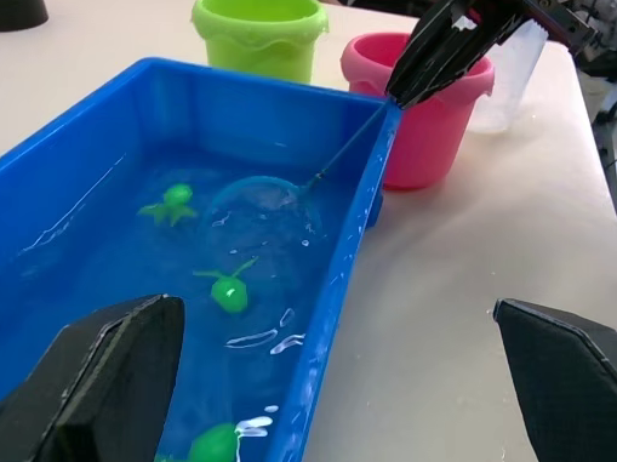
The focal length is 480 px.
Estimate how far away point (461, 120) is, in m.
0.364
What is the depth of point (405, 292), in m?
0.309
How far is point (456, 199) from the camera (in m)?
0.400
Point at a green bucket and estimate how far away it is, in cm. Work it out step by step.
Position in the image: (253, 33)
Opposite edges: (203, 38), (315, 38)
Size in pixels = 315 - 203 = 112 px
Real size ≈ 8.6 cm
Distance from the camera = focal length * real size / size in pixels = 480 * 8.6 / 112 = 36.9 cm
